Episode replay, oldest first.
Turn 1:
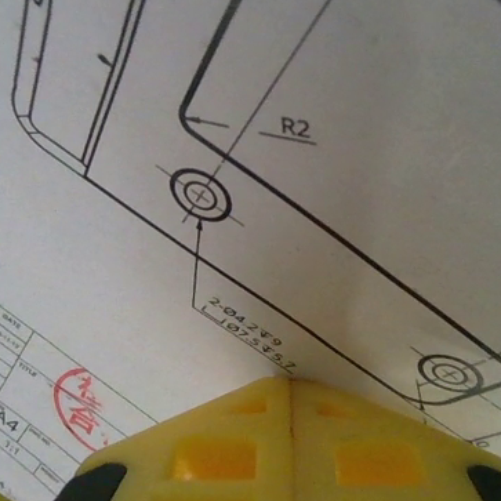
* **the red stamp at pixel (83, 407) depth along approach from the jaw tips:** 0.7 inches
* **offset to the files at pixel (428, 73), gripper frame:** Right: 0.5 inches, then up: 2.4 inches, then back: 0.6 inches
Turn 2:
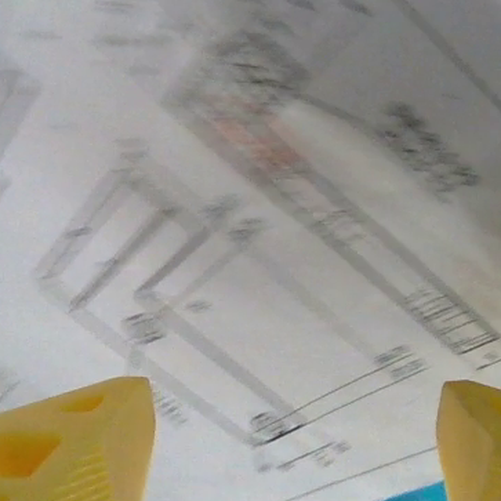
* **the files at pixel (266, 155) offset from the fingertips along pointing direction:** 0.8 inches
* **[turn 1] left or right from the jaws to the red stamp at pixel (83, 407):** Left
